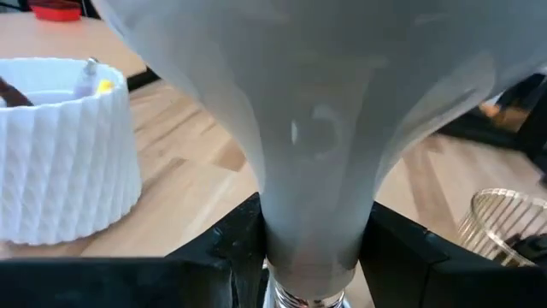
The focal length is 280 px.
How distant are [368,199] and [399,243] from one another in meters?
0.013

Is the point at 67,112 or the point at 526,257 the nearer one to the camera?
the point at 526,257

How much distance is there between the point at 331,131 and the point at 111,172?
22.2 centimetres

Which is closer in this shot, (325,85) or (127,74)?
(325,85)

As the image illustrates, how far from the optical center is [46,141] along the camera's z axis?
179 millimetres

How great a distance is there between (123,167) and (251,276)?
20.2cm

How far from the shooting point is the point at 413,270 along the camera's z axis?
6.1cm

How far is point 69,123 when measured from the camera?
7.22 inches

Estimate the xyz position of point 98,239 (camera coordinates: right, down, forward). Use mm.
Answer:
(-153, 71, 236)

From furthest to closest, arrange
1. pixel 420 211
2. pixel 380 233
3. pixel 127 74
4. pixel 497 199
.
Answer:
pixel 127 74 → pixel 420 211 → pixel 497 199 → pixel 380 233

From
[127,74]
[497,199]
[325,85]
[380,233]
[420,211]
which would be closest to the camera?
[325,85]

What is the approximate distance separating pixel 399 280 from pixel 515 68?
0.051 meters

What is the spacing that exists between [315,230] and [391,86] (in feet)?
0.140

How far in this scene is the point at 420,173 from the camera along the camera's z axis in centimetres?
40.4

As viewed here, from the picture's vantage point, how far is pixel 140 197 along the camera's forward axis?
286 millimetres

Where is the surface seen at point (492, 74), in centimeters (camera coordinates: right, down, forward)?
(3.9, -1.5, 4.9)

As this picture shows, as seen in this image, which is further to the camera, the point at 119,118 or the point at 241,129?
the point at 119,118

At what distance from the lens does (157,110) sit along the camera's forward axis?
0.460 m

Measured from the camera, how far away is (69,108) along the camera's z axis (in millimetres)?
180

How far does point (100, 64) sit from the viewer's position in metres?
0.242

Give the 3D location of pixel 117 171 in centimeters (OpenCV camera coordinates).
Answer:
(-13.2, 1.2, 23.0)

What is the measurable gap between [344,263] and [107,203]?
8.51 inches

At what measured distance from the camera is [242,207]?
0.292 ft
